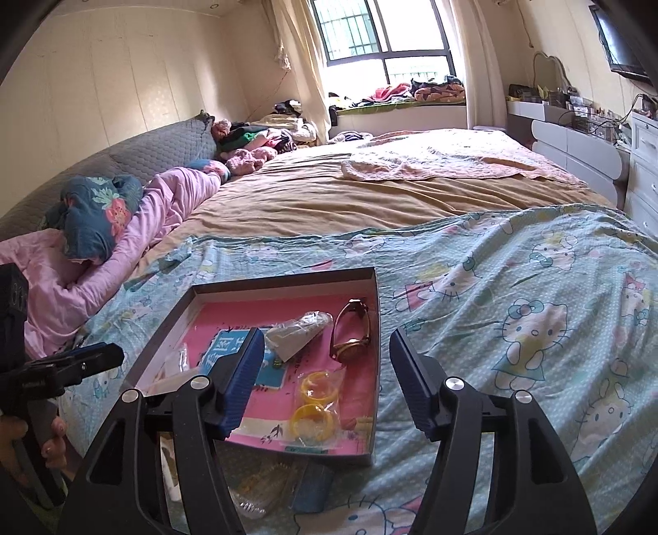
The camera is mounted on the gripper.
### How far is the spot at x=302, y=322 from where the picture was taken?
Approx. 10.6in

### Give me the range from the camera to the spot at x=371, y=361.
Approx. 9.5in

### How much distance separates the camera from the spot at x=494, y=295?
Approx. 9.9in

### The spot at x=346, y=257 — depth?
Approx. 16.1in

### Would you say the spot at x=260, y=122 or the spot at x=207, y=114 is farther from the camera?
The spot at x=260, y=122

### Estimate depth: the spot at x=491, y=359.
Approx. 7.7in

